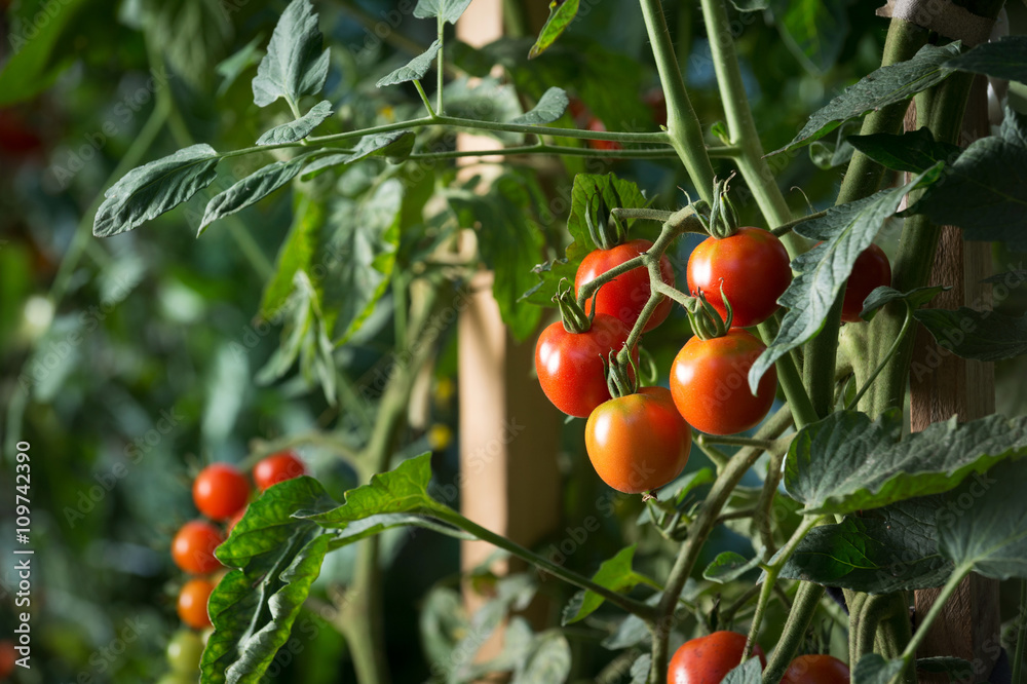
Query: distance the green leaf at pixel (829, 266) and the ripe red tomato at pixel (638, 441)
Roughly is fine. Write numbers in words.
Result: One hundred eleven millimetres
Query: How far is pixel (962, 379) to the green calyx at pixel (605, 221)? Roughly is fine. Write numbers in words.
Result: One hundred eighty-eight millimetres
Query: What distance is the green calyx at pixel (605, 221) from the camera at? Roughly is fine. Write numbers in words.
Result: Five hundred twenty-nine millimetres
Query: Any idea how far pixel (681, 133) is from pixel (111, 220)? Roughly is fine. Write numbers in words.
Result: Two hundred fifty-five millimetres
Query: How far off is the ripe red tomato at pixel (638, 441) from whoever took this picture? Roughly is fine. Write numbers in words.
Result: Four hundred ninety-eight millimetres
Query: Depth estimate for the green leaf at pixel (829, 266), please. Roughly is fine. Write numbers in words.
Result: Four hundred forty-four millimetres
Query: How far is pixel (111, 220) from where the picture was taken? Roughly is fine. Write numbers in words.
Result: Five hundred twenty-one millimetres
